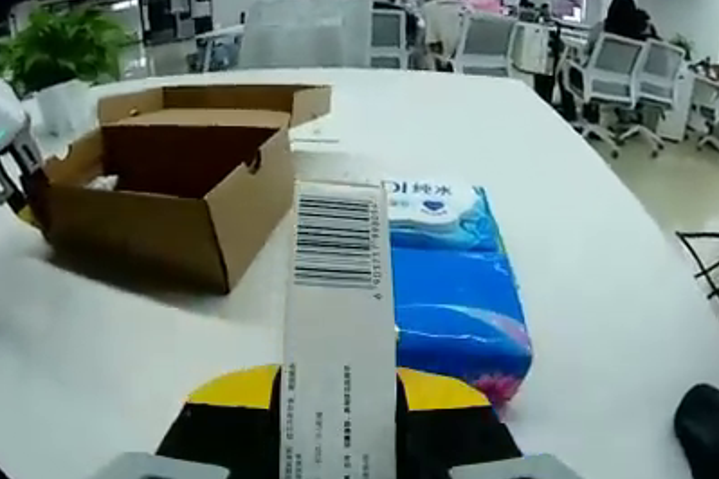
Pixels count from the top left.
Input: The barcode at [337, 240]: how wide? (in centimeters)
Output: 2.1 cm
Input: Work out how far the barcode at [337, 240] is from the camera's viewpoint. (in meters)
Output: 0.100 m
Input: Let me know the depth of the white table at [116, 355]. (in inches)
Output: 9.7 in
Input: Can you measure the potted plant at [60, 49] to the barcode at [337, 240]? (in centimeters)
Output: 93.1 cm
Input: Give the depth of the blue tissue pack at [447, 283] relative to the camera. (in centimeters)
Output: 22.2 cm
